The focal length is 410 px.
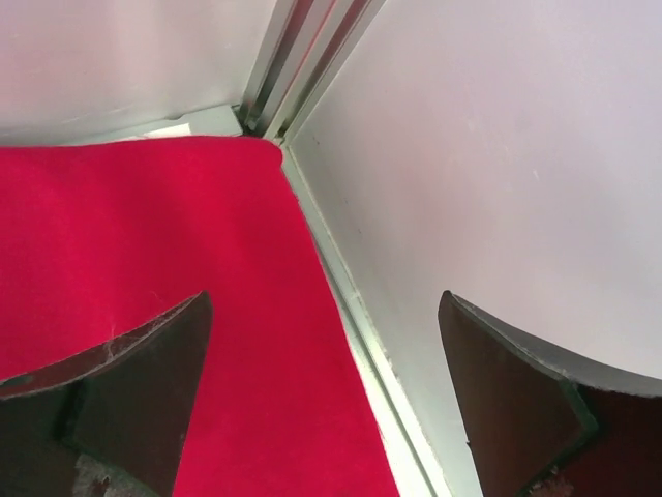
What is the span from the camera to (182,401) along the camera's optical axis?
12.1 cm

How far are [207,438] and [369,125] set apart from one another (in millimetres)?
170

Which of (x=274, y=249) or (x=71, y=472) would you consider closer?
(x=71, y=472)

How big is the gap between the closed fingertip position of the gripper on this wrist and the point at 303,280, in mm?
85

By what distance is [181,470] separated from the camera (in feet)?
0.607

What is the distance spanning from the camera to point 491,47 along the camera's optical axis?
0.133 meters

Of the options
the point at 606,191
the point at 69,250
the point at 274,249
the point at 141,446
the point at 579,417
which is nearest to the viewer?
the point at 579,417

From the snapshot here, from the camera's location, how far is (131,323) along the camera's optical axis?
19.0 centimetres

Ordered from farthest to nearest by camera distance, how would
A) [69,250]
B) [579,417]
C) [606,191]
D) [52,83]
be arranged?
[69,250]
[52,83]
[606,191]
[579,417]

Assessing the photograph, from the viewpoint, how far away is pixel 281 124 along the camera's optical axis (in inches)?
9.84

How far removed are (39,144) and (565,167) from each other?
0.230 m

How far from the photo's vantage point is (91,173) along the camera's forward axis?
0.194 m

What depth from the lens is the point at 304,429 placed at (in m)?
0.213

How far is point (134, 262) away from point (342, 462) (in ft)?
0.494

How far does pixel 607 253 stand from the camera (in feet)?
0.421

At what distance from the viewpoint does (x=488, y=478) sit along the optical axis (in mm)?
106

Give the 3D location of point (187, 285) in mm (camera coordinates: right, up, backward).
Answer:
(-72, -18, -204)

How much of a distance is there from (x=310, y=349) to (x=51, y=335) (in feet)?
0.405

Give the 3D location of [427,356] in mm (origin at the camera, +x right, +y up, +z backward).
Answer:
(57, -62, -234)

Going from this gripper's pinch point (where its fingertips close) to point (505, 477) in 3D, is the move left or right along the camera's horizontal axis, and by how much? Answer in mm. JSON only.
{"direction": "right", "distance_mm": 44}

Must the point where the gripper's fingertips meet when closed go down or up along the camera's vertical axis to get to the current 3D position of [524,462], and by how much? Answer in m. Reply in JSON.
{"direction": "down", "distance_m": 0.025}

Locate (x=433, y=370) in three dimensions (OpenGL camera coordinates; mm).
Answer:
(61, -70, -235)

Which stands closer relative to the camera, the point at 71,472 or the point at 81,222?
the point at 71,472

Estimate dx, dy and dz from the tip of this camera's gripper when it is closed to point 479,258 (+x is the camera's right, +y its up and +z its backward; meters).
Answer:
(0.066, 0.017, -0.024)

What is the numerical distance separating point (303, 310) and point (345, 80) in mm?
123

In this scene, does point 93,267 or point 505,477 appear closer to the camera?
point 505,477

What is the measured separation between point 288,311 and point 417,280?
0.072m
